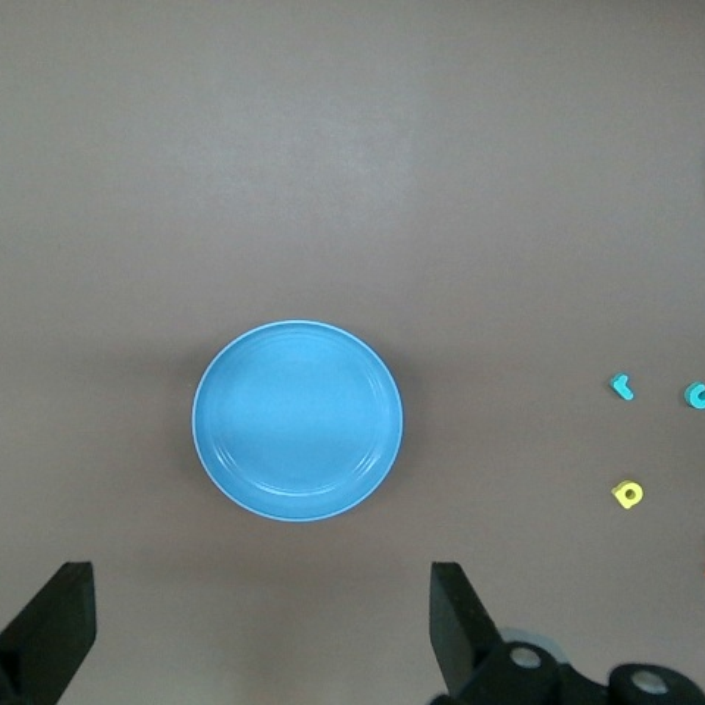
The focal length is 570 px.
Question: What's the distance between the gripper's fingertips and the blue plate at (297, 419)?
[A] 0.39 m
[B] 0.23 m
Answer: A

